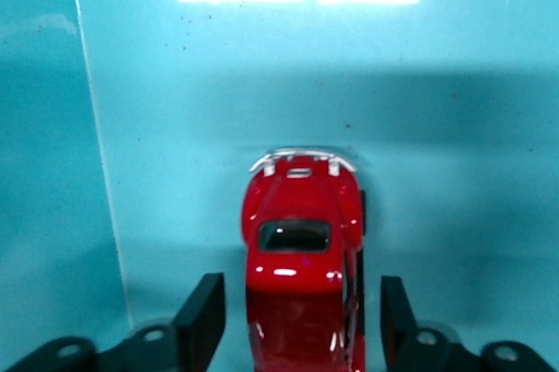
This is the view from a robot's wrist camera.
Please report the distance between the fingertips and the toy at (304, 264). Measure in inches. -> 1.2 inches
